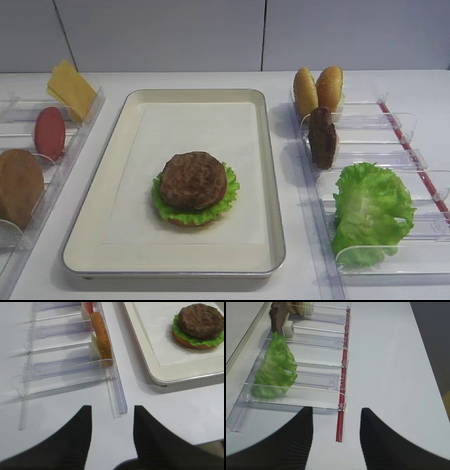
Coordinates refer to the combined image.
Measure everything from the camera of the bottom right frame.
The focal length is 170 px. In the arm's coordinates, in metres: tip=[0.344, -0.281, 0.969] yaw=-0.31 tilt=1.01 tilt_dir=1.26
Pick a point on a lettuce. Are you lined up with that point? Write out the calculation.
Lettuce: pixel (275, 372)
Spot straight below the gripper: (337, 463)
Gap right in the picture ≈ -0.106 m
Gap up in the picture ≈ 0.130 m
Picture right, in the arm's axes = (cos(yaw), sin(yaw)) = (cos(-0.31), sin(-0.31)) = (0.952, -0.305)
Picture up, in the arm's axes = (-sin(yaw), cos(yaw)) = (0.305, 0.952)
Move = gap right × picture right + gap up × picture up = -0.106 × (0.952, -0.305) + 0.130 × (0.305, 0.952) = (-0.061, 0.156) m
Goal = tip + move = (0.344, -0.281) + (-0.061, 0.156) = (0.283, -0.125) m
Length of the move = √((-0.061)² + 0.156²) = 0.168 m
Lined up (within 0.02 m)? 0.168 ≥ 0.02, so no
